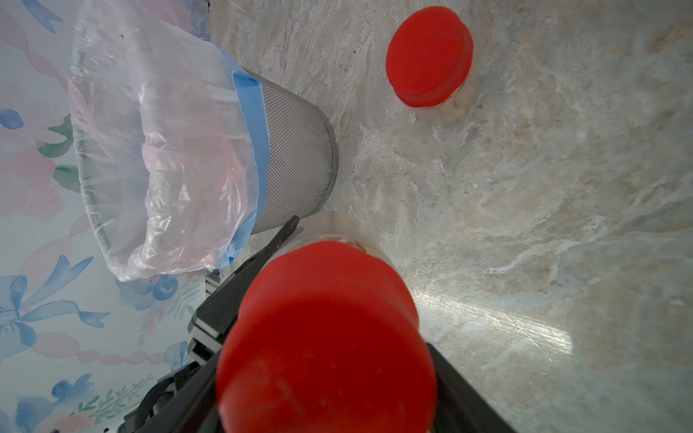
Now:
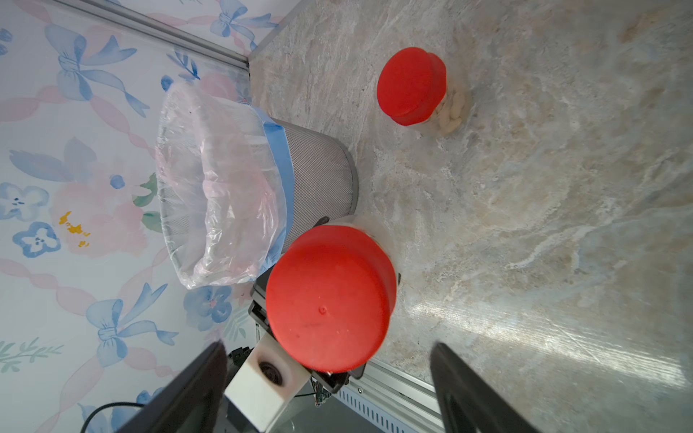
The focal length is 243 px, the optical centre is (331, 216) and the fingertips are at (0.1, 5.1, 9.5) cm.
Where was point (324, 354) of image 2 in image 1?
out of view
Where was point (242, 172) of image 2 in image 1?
[202, 138]
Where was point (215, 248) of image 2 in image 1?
[160, 238]
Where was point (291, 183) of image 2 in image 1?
[265, 158]
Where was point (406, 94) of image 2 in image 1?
[425, 68]
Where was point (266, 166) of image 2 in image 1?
[234, 132]
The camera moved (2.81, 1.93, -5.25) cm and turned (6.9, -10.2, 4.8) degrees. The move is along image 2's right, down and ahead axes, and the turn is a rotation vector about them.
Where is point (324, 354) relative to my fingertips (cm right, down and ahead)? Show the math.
In image 1: out of view, so can't triangulate
Depth ~ 11.4 cm
Right of the camera ~ -0.3 cm
Down from the camera ~ 6.0 cm
Offset = (right, down, depth) - fingertips = (-0.3, 6.0, 11.4) - (0.1, 5.1, 9.5) = (-0.4, 0.9, 1.9) cm
If I closed now, would that point be between the fingertips? maybe
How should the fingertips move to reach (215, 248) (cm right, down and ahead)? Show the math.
In image 1: (160, 238)
Lens distortion: small
Without the rotation = (160, 238) rotated by (-6.9, 10.2, -4.8) degrees = (219, 276)
Shift in y = 276 - 248 = 28 px
Pixels from centre = 276 - 216 = 60 px
Depth = (focal length * move down - pixels from centre * move ahead) / shift = (243 * 1.93 - 60 * (-5.25)) / 28 = (468.99 - (-315)) / 28 = 783.99 / 28 = 28.0 cm
Right of the camera ~ -13.3 cm
Down from the camera ~ 3.4 cm
Offset = (right, down, depth) - fingertips = (-13.3, 3.4, 28.0) - (0.1, 5.1, 9.5) = (-13.4, -1.7, 18.5) cm
If I closed now, would that point be between the fingertips? no
